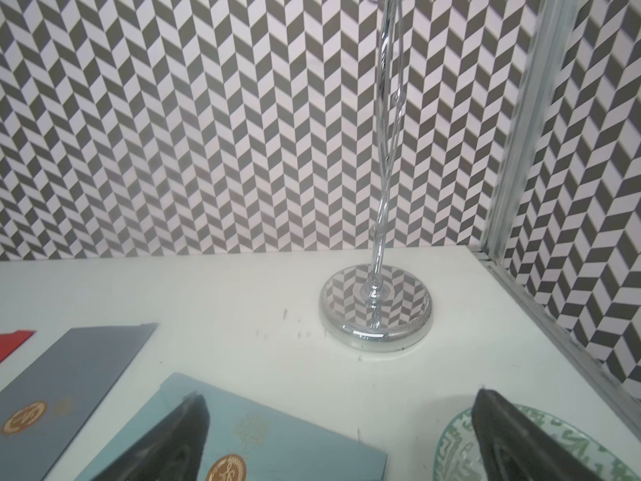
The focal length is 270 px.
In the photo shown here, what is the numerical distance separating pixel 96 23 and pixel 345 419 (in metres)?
0.547

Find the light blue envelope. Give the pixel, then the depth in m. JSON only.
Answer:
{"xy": [273, 438], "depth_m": 0.210}

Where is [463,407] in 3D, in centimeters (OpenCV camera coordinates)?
(12.3, 13.5, 22.6)

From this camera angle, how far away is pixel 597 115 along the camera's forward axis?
31.4 cm

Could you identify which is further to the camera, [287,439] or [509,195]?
[509,195]

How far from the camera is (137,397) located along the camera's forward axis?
0.247 metres

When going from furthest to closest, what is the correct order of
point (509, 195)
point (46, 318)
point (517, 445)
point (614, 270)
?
point (509, 195), point (46, 318), point (614, 270), point (517, 445)

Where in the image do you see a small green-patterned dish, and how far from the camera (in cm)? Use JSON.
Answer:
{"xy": [456, 446], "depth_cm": 19.6}

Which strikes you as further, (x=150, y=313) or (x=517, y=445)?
(x=150, y=313)

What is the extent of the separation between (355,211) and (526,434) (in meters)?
0.409

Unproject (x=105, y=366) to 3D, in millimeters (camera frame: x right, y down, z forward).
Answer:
(-226, 125, 279)

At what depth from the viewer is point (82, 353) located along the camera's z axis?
29.6cm

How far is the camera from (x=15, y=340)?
317mm

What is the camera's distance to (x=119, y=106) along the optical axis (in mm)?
413

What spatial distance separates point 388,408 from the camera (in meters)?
0.229

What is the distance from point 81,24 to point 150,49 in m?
0.088

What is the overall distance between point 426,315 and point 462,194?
247 mm

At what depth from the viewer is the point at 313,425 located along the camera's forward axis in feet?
0.715

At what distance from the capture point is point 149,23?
0.373m
